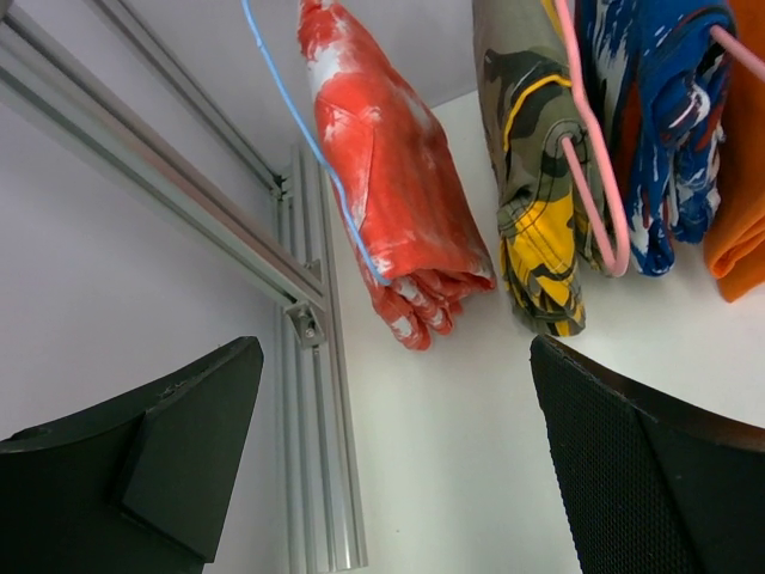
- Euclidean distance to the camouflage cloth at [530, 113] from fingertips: 18.5 centimetres
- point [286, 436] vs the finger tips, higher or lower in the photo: lower
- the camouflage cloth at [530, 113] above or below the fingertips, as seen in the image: above
